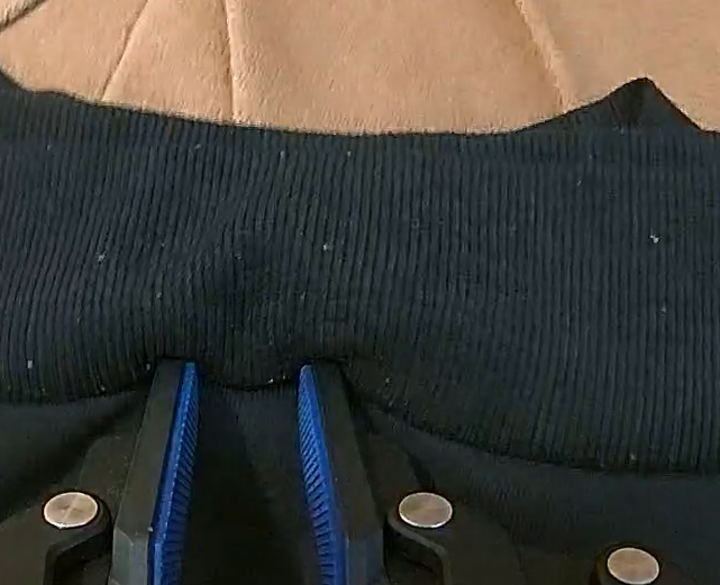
Input: What is the depth value of the spot at pixel [137, 350]?
Options: 17 centimeters | 25 centimeters | 8 centimeters | 12 centimeters
Output: 12 centimeters
Input: What's the z-distance of the black garment @ [370, 275] from the camera?
Options: 12 centimeters | 8 centimeters | 5 centimeters
Output: 12 centimeters
Input: Tell me the distance from the viewpoint to the spot at pixel [102, 135].
Options: 21 centimeters | 13 centimeters
Output: 13 centimeters
Input: Given 5.5 centimeters, is the spot at pixel [334, 247] nearer the camera than that?
Options: No | Yes
Output: No
Input: How far apart are the black garment @ [370, 275] and the spot at pixel [253, 583] in real space, point to point?
Options: 1 centimeter | 6 centimeters | 3 centimeters | 2 centimeters
Output: 6 centimeters
Input: how far the spot at pixel [351, 288] from the spot at pixel [217, 320]
Options: 4 centimeters | 2 centimeters | 8 centimeters | 1 centimeter
Output: 2 centimeters
